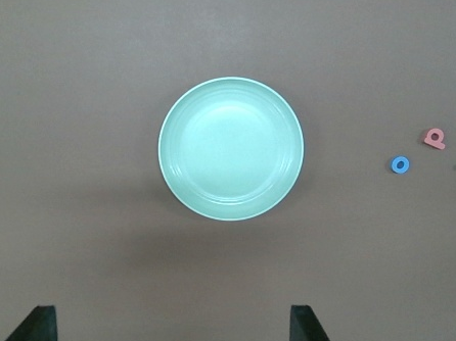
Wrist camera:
Judging by the image, how wide do you think the green plate located at (x=231, y=147) is? Reply in plain English.
Answer: The green plate located at (x=231, y=147) is approximately 19.6 cm in width.
Camera distance of the green plate located at (x=231, y=147)? Reply in plain English.
Answer: In camera coordinates, the green plate located at (x=231, y=147) has a depth of 55.9 cm.
